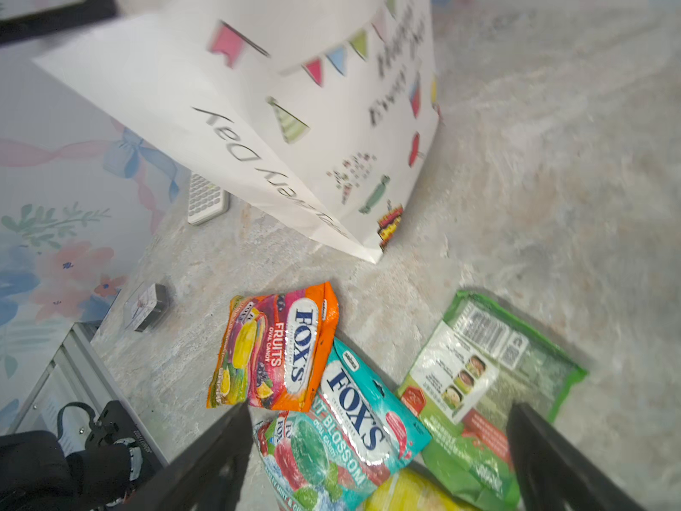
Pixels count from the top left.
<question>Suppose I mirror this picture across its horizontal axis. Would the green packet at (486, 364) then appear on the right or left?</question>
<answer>right</answer>
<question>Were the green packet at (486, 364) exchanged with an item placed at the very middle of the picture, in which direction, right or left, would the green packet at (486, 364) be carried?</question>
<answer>left</answer>
